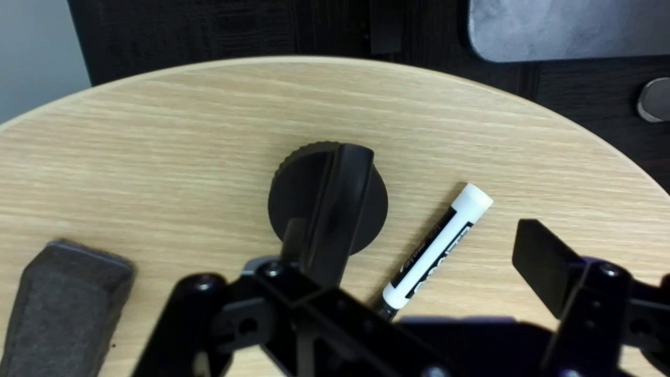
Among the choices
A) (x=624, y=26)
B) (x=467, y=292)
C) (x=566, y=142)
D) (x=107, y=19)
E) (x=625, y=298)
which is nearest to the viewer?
(x=625, y=298)

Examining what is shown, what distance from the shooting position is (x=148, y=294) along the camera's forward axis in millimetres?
249

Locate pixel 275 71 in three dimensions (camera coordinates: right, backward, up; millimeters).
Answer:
(-34, -207, 64)

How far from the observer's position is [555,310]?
0.132 meters

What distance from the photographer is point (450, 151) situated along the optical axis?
0.765 ft

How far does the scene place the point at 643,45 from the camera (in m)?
0.211

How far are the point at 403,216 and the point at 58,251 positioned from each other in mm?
204

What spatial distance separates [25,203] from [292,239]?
184mm

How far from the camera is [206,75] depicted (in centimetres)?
20.5

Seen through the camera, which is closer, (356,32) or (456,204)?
(456,204)

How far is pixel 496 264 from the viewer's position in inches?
10.43

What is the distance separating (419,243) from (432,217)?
0.066 ft

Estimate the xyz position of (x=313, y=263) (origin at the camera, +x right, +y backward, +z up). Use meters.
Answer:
(-0.011, -0.170, -0.032)

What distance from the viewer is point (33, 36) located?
62.2 centimetres

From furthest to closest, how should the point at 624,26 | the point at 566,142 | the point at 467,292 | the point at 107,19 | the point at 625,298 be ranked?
the point at 107,19
the point at 467,292
the point at 566,142
the point at 624,26
the point at 625,298

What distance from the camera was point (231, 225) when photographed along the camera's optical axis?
23.7cm

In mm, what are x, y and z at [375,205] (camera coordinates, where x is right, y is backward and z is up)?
(21, -219, -9)

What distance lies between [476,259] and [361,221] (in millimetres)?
96

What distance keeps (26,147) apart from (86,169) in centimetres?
3.1

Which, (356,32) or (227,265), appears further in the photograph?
(356,32)

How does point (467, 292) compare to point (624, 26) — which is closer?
point (624, 26)

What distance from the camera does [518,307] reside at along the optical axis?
28.0 cm

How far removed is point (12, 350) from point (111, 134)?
0.137 metres
